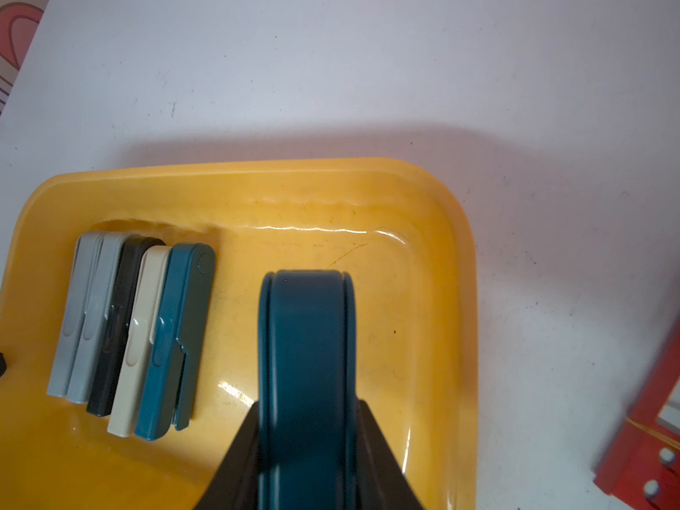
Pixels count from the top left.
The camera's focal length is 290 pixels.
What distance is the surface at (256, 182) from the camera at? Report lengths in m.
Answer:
0.18 m
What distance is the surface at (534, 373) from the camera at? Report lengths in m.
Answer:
0.19 m
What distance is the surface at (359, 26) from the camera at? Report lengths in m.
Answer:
0.26 m
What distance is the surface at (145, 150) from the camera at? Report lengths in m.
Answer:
0.29 m
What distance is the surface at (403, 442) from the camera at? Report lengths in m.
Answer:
0.20 m
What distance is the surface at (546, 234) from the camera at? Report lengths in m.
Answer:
0.20 m
